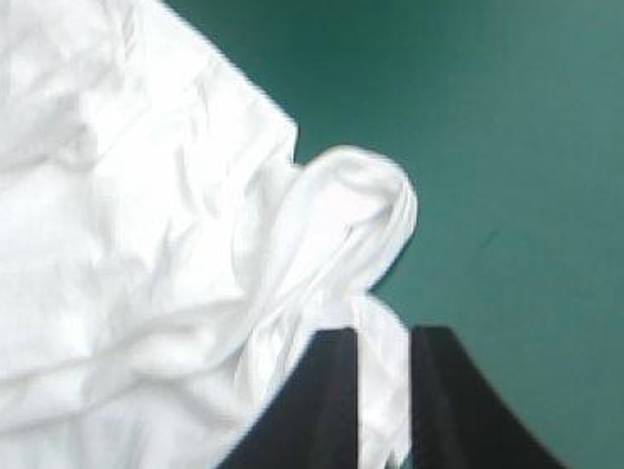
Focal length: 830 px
Query: If the gripper were to line up with the cloth @ column 88, row 258, would it shift left or right? Format: JSON
Result: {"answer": "left"}
Query: Tell me whether the jaws would still fall short of the cloth @ column 88, row 258 once pushed 5 inches along their axis. Format: JSON
Result: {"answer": true}
